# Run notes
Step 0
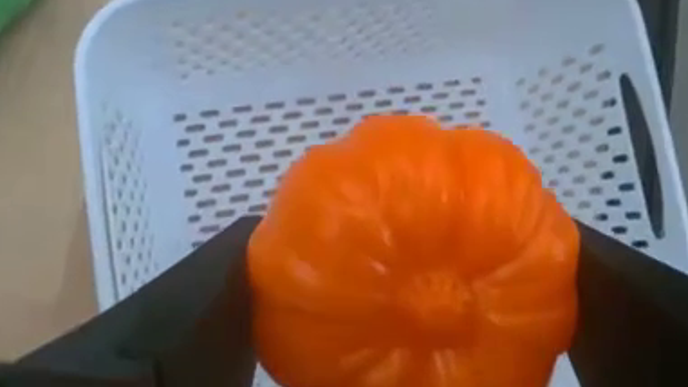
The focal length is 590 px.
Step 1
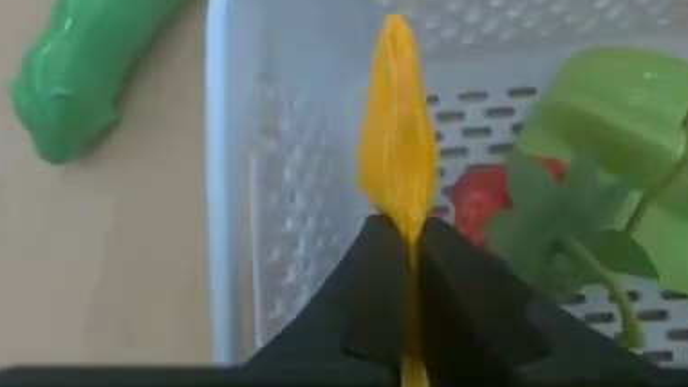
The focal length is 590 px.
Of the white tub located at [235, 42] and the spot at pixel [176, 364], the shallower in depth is the white tub located at [235, 42].
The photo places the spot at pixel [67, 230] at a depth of 7.6 inches.
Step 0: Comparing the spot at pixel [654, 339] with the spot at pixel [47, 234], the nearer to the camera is the spot at pixel [654, 339].
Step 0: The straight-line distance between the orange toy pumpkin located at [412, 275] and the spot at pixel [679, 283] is 1.4 inches.
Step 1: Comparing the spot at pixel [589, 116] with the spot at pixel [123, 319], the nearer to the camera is the spot at pixel [589, 116].
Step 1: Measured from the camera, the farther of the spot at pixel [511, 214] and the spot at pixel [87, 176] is the spot at pixel [87, 176].
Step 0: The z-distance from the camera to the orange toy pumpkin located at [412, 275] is 3.4 inches.
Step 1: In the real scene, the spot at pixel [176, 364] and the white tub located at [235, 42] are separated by 4.9 inches, point to point.
